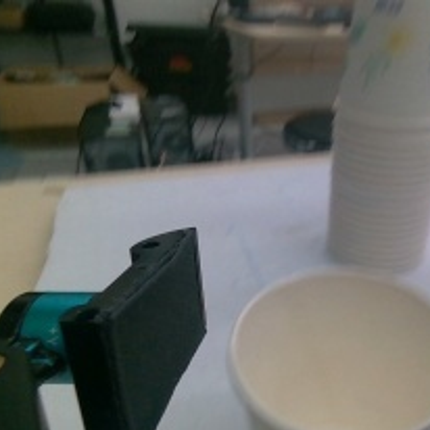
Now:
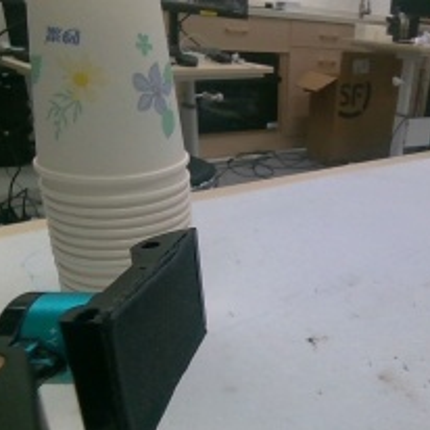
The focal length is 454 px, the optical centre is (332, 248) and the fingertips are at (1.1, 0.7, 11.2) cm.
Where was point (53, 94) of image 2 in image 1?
[369, 54]
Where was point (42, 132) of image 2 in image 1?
[353, 84]
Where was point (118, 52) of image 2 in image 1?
[425, 21]
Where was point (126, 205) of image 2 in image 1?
[403, 147]
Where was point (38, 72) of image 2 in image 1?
[360, 35]
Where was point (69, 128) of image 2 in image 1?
[376, 81]
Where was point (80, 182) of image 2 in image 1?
[375, 125]
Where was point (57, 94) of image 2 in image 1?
[372, 54]
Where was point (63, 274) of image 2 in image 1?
[338, 201]
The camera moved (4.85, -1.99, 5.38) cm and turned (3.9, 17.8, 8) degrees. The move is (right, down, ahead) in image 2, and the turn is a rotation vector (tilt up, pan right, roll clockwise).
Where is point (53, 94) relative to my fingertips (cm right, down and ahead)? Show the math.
In image 1: (369, 54)
Lens distortion: small
Corrected for the turn = (369, 54) rotated by (-3.9, -17.8, -8) degrees = (201, 91)
Disparity in x = 201 - 53 = 148 px
Pixels from centre = 201 - 332 = -131 px
Depth = (focal length × move right - pixels from centre × move ahead) / disparity = (454 × 4.85 - (-131) × 5.38) / 148 = (2201.9 - (-704.78)) / 148 = 2906.68 / 148 = 19.6 cm
Right of the camera ≈ -12.2 cm
Down from the camera ≈ -6.7 cm
From the fingertips = (right, down, depth) - fingertips = (-12.2, -6.7, 19.6) - (1.1, 0.7, 11.2) = (-13.3, -7.4, 8.4) cm
Between the fingers? no
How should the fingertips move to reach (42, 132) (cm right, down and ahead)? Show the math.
In image 1: (353, 84)
Lens distortion: small
Corrected for the turn = (353, 84) rotated by (-3.9, -17.8, -8) degrees = (189, 121)
Disparity in x = 189 - 42 = 147 px
Pixels from centre = 189 - 332 = -143 px
Depth = (focal length × move right - pixels from centre × move ahead) / disparity = (454 × 4.85 - (-143) × 5.38) / 147 = (2201.9 - (-769.34)) / 147 = 2971.24 / 147 = 20.2 cm
Right of the camera = (x - centre x) × depth / focal length = (42 - 332) × 20.2 / 454 = -12.9 cm
Down from the camera = (y - centre y) × depth / focal length = (132 - 248) × 20.2 / 454 = -5.2 cm
From the fingertips = (right, down, depth) - fingertips = (-12.9, -5.2, 20.2) - (1.1, 0.7, 11.2) = (-14.0, -5.9, 9.0) cm
Between the fingers? no
